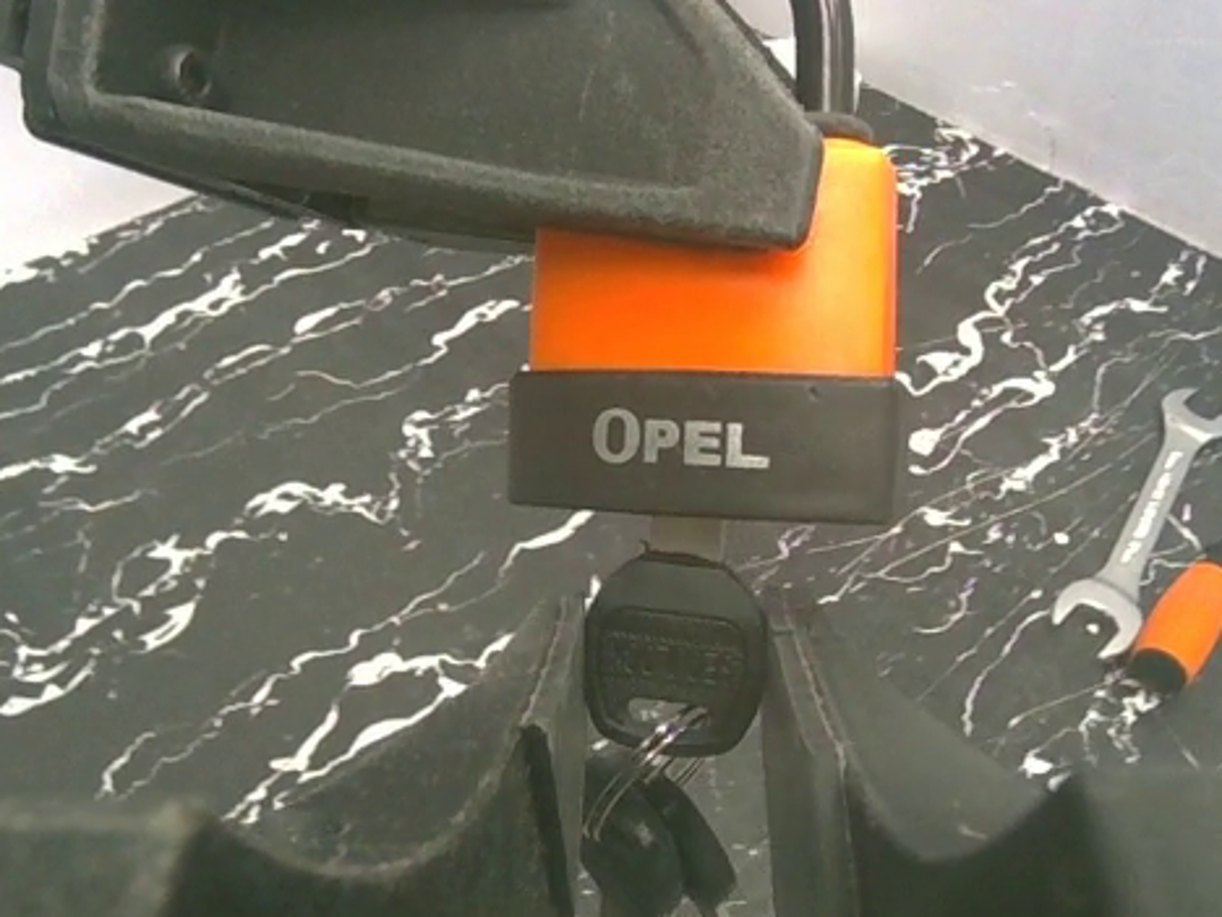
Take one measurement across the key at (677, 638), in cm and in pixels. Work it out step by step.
True size ≈ 2.3 cm
Endpoints: (677, 555), (677, 756)
Size in pixels = 756 - 555 = 201 px
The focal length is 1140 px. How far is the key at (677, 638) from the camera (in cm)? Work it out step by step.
Distance = focal length × true size / size in pixels = 1140 × 2.3 / 201 = 13.0 cm
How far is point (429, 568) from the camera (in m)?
0.48
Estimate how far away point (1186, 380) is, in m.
0.58
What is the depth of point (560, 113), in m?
0.12
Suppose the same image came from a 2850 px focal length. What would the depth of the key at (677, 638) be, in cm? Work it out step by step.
Distance = focal length × true size / size in pixels = 2850 × 2.3 / 201 = 32.6 cm
